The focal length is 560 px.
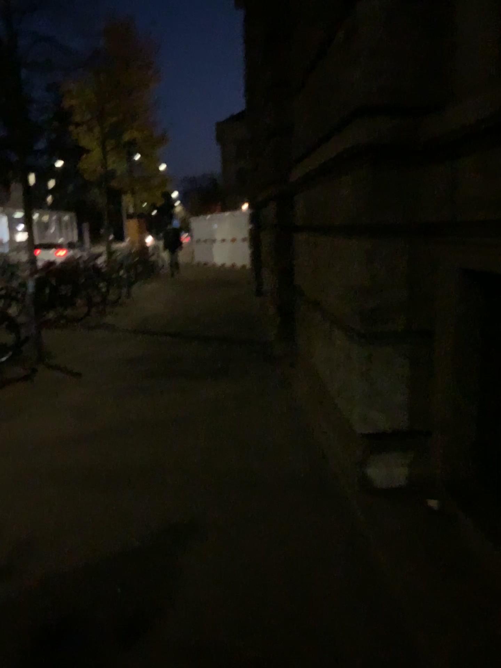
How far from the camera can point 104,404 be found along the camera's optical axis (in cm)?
452

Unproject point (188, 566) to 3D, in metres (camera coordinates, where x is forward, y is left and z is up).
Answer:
(2.28, 0.25, -0.98)

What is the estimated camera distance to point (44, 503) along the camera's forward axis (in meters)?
2.90

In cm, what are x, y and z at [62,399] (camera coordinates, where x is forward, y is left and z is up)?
(473, 158, -61)

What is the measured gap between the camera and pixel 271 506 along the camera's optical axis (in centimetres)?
272

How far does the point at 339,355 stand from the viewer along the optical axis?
3.00m

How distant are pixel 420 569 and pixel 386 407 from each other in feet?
2.62

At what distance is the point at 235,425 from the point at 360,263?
1.66m

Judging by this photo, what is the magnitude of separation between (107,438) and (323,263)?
73.2 inches

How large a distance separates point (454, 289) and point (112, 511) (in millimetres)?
1938

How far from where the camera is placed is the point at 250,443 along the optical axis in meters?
3.53

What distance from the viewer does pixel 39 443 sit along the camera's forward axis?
147 inches

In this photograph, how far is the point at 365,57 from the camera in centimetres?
247

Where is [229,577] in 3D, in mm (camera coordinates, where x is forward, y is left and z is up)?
(2201, 78, -983)

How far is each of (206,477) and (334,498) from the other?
74 cm

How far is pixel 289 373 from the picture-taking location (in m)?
4.92

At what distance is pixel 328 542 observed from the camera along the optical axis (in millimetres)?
2379
